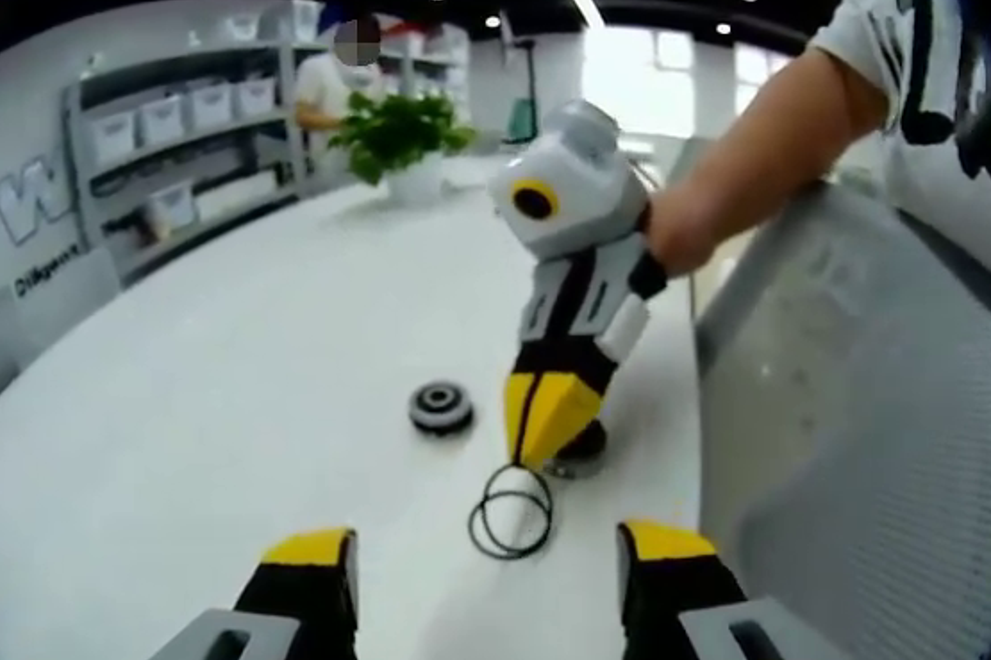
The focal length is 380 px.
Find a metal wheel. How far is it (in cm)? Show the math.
Position in the image: (438, 407)
Edges: (409, 408), (472, 408)
Span in pixels = 472 − 409 = 63 px
Real span ≈ 4.0 cm
Distance from the camera = focal length × real span ÷ span in pixels = 380 × 4.0 ÷ 63 = 24.1 cm
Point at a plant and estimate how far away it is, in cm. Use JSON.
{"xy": [399, 131], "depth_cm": 73.5}
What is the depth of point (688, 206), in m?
0.205
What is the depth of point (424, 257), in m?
0.526
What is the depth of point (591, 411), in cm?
17.5
